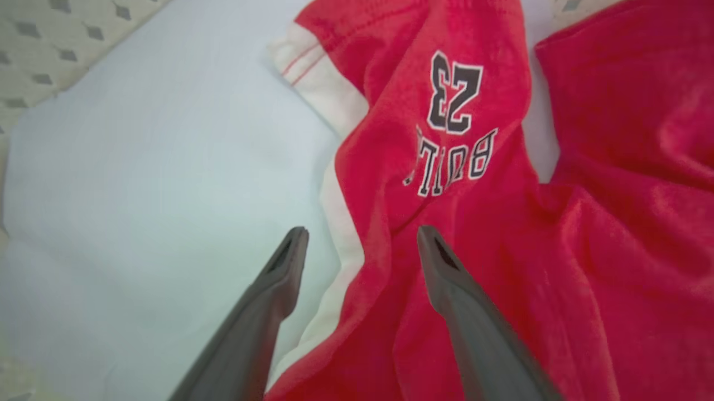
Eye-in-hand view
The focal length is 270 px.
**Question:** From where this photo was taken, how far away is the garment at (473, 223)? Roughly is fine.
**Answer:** Approximately 13 centimetres

